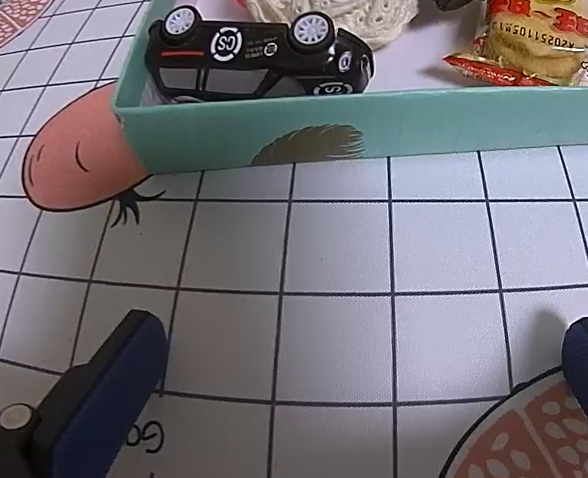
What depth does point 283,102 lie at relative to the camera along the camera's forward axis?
11.8 cm

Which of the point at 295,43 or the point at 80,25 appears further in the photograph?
the point at 80,25

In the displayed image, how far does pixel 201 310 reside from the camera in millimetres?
127

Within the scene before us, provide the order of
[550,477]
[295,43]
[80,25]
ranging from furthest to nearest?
[80,25] > [295,43] > [550,477]

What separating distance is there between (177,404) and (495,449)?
0.257ft

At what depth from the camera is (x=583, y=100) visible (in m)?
0.12

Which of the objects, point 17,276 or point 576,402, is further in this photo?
point 17,276

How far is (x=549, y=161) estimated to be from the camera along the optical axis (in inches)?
5.39

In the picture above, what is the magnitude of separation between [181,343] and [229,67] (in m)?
0.08

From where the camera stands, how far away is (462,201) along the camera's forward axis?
0.13 meters

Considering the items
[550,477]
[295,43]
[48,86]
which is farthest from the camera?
[48,86]

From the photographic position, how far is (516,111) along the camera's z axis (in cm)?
12.1

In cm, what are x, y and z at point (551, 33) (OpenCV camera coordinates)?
(8.4, -6.6, 12.9)

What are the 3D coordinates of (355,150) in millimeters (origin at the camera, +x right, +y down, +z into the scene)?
(18, -26, 139)

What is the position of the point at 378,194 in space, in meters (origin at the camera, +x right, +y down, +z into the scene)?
(0.025, -0.013, 0.138)

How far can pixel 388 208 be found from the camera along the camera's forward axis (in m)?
0.14

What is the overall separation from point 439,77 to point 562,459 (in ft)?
0.42

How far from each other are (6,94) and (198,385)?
16.5 centimetres

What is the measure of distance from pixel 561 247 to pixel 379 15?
95mm

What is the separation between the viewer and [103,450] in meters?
0.08

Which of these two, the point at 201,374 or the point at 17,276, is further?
the point at 17,276

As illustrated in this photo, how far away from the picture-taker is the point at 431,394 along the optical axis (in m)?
0.11

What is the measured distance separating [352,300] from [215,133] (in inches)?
2.33
